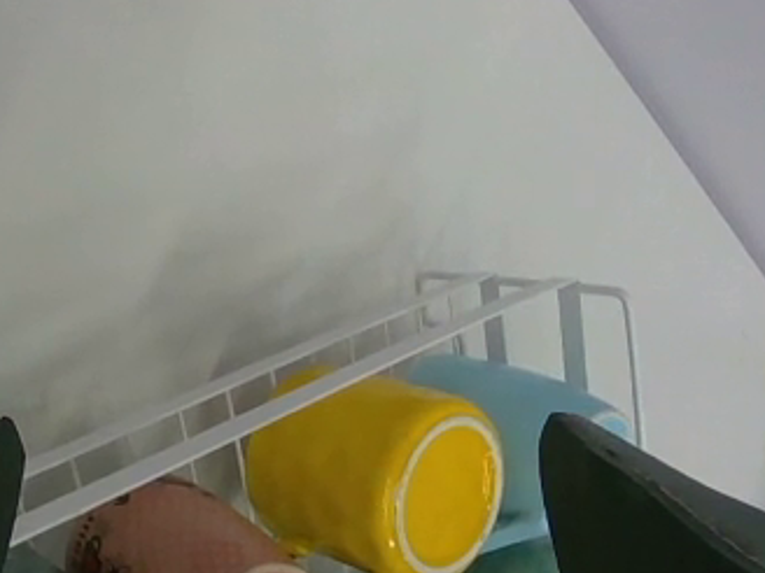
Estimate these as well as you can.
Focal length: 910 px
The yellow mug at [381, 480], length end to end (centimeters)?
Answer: 11.2 centimeters
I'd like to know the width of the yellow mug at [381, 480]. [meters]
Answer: 0.078 meters
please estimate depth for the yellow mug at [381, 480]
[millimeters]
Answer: 359 millimeters
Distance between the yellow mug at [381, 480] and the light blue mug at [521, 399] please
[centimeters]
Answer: 10.6 centimeters
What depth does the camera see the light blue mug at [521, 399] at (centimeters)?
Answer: 42.9 centimeters
